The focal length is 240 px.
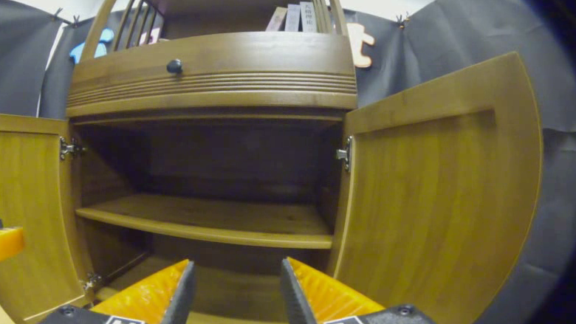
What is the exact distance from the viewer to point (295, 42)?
0.344 m

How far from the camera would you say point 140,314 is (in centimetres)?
6.5

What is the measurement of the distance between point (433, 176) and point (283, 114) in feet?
0.754

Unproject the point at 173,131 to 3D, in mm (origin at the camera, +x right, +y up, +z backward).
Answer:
(-318, 103, -608)

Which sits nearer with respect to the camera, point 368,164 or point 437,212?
point 437,212

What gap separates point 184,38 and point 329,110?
0.286m

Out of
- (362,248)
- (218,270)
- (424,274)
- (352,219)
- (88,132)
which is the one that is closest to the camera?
(424,274)

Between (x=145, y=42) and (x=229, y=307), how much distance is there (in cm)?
99.3

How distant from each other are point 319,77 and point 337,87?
1.24 inches

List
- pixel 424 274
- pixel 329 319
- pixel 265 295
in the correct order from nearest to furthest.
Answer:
pixel 329 319 < pixel 424 274 < pixel 265 295

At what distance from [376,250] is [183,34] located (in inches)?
37.90

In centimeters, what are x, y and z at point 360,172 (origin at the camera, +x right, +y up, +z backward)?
(9.8, -1.5, -30.9)

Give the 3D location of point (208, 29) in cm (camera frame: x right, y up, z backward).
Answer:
(-26.7, 57.6, -73.2)

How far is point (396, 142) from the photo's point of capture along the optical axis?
22.7 cm

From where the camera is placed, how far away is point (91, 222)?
39.6cm

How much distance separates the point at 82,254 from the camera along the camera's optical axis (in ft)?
1.149

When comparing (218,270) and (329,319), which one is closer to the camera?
(329,319)

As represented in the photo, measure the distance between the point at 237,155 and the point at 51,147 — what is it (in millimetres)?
457

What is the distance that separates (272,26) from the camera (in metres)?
0.589

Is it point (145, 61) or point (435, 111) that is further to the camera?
point (145, 61)

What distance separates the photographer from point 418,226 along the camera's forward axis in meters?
0.180

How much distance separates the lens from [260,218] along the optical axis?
456mm

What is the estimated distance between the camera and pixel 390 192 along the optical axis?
0.766ft
